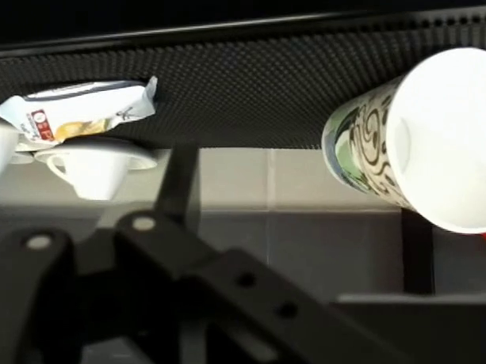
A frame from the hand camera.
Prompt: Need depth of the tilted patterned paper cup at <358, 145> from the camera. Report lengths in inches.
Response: 12.1in

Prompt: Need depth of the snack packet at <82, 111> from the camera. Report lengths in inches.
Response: 13.9in

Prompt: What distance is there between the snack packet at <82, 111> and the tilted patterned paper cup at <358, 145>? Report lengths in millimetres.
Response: 166mm

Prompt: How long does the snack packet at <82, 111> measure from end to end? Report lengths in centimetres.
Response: 8.7cm

